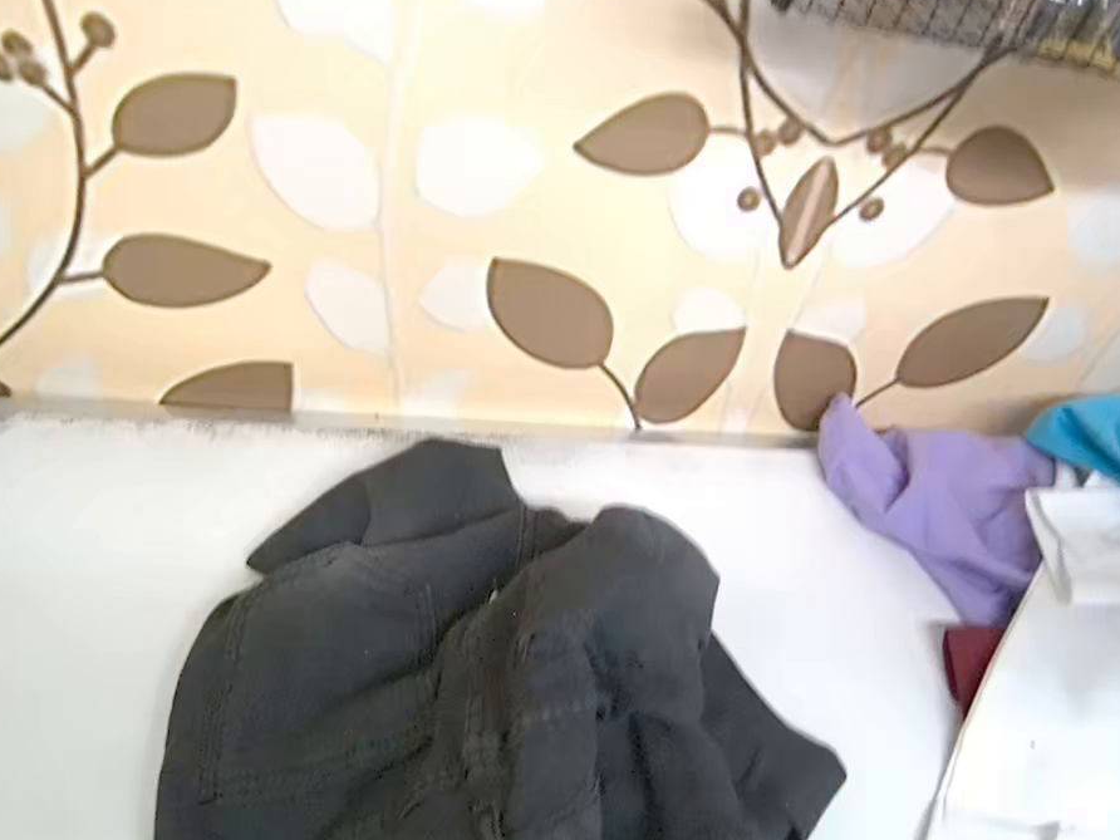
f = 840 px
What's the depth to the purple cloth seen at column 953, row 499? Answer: Close to 628 millimeters.
